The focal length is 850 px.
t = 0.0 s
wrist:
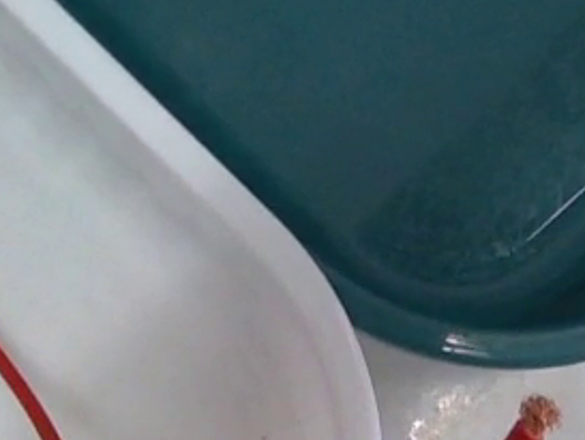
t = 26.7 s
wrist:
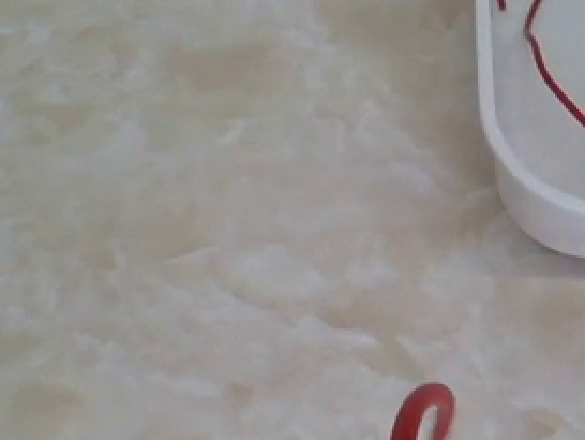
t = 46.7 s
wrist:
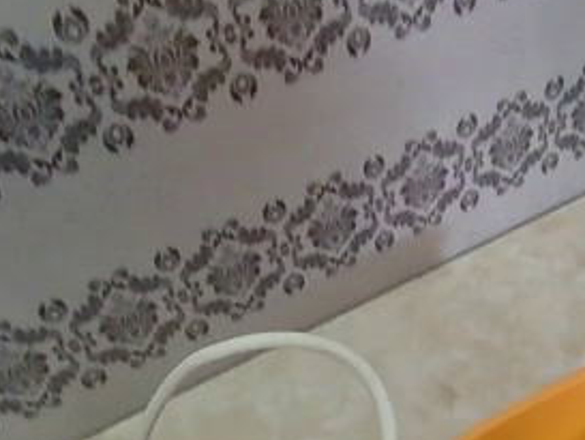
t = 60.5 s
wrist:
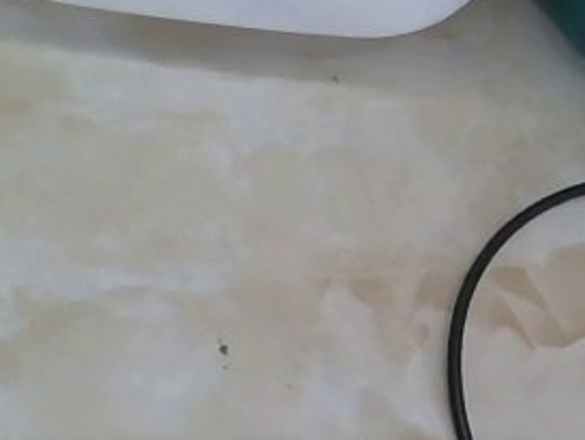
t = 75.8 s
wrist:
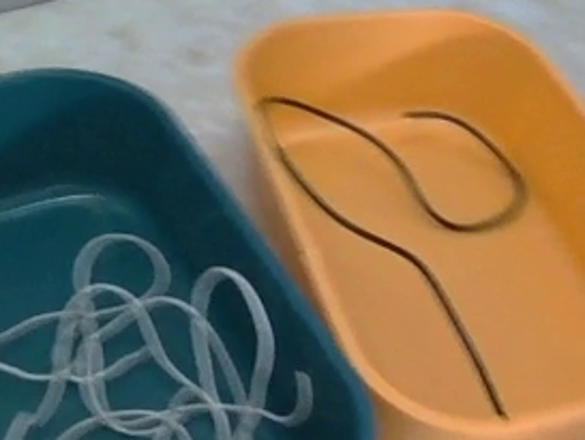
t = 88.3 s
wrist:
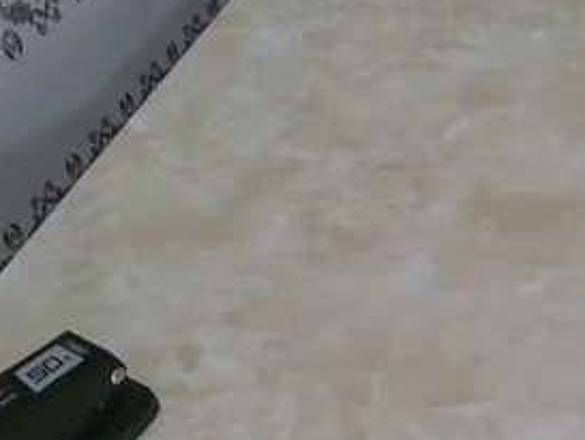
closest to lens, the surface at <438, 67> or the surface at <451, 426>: the surface at <451, 426>
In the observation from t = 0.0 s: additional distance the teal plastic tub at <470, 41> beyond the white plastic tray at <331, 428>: 8 centimetres
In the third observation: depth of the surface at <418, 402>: 46 centimetres
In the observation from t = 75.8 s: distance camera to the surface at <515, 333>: 38 centimetres
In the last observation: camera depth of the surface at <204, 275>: 36 centimetres
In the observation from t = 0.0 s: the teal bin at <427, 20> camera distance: 20 centimetres
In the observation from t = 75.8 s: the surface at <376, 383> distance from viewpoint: 28 centimetres
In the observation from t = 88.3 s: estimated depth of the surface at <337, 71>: 45 centimetres
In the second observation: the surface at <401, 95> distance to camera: 40 centimetres
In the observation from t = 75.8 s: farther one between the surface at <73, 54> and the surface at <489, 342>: the surface at <73, 54>
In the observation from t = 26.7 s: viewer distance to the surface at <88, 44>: 43 centimetres
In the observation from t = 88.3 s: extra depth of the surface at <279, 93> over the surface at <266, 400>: 15 centimetres
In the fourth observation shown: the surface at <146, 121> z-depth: 20 centimetres
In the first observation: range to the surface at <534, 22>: 20 centimetres
